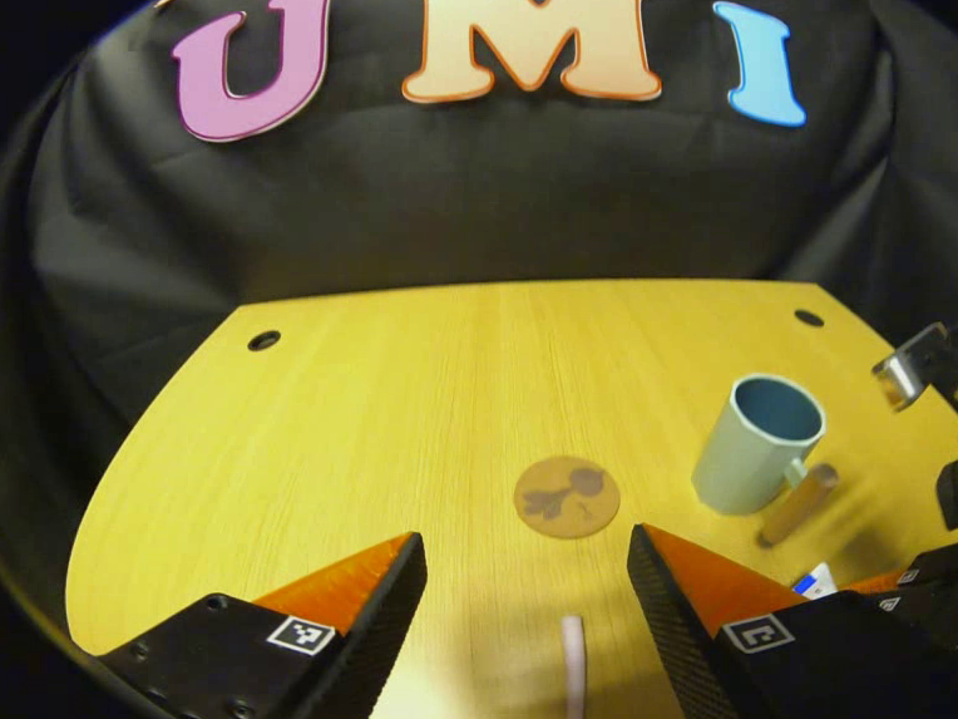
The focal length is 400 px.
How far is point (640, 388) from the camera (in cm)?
45.3
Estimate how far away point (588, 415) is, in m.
0.416
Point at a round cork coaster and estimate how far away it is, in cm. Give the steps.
Location: (567, 496)
Endpoints: (513, 497), (620, 497)
Apparent size = 620 - 513 = 107 px
True size: about 9.2 cm
Depth = focal length * true size / apparent size = 400 * 9.2 / 107 = 34.4 cm
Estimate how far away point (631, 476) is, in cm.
34.8
